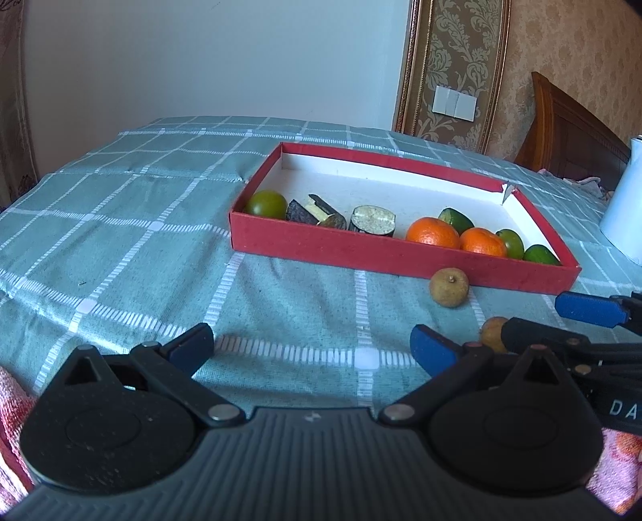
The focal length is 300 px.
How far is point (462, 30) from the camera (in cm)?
65.1
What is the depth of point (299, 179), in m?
0.34
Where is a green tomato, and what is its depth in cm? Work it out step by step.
Pixel: (266, 203)
Endpoints: (248, 200), (286, 206)
Span in the image = √((286 - 248)² + (206 - 200)²) = 38 px
Real span ≈ 3.0 cm
Depth = focal length × real span / span in the image = 300 × 3.0 / 38 = 23.7 cm
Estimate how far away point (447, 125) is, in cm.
84.6
